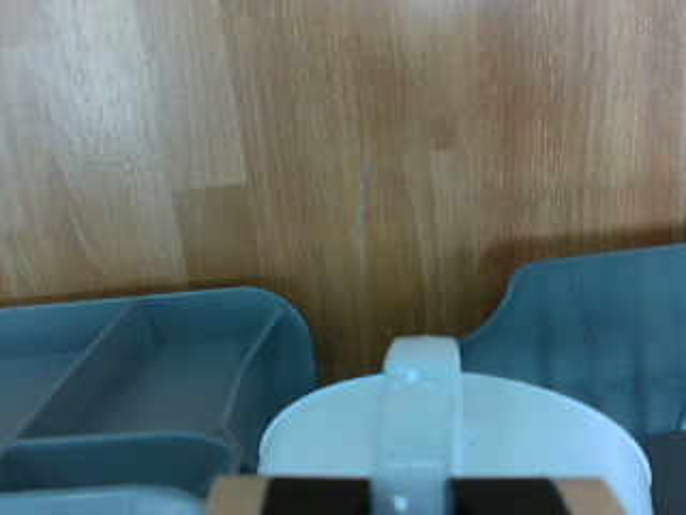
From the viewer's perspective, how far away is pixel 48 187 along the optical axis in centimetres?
22.9

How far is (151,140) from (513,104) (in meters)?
0.122

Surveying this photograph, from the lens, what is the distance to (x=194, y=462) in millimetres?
144

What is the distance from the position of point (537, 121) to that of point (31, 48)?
0.551 ft

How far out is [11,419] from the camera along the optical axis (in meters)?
0.193

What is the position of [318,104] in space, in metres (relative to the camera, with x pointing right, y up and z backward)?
(-0.012, 0.051, -0.219)

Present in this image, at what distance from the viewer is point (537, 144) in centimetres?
22.2

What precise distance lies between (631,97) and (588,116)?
1.5cm

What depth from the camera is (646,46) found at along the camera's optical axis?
21.1cm

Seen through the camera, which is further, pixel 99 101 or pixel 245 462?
pixel 99 101

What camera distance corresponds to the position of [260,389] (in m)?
0.218

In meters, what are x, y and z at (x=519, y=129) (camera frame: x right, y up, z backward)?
(0.055, 0.042, -0.220)

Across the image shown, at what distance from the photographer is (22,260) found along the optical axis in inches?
9.36

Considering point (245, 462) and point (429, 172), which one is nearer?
point (245, 462)

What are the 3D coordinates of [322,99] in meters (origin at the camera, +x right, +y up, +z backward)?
(-0.011, 0.052, -0.218)

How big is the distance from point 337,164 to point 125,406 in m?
0.102

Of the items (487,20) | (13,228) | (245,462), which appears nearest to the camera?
(245,462)

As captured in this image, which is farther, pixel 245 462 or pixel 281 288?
pixel 281 288

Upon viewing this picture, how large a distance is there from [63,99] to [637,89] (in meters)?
0.189

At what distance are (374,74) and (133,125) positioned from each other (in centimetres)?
8.3

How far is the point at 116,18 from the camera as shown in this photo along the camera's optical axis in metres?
0.212

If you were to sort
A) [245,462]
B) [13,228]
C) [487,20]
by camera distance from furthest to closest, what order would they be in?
[13,228] > [487,20] > [245,462]

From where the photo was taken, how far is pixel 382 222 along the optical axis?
0.758ft
